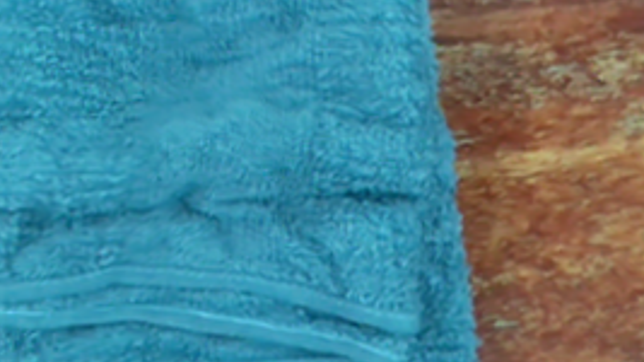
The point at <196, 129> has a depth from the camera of 31 cm.
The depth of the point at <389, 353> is 33 cm.
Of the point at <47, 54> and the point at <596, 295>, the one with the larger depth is the point at <596, 295>.
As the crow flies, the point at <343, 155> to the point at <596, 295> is 10 cm.
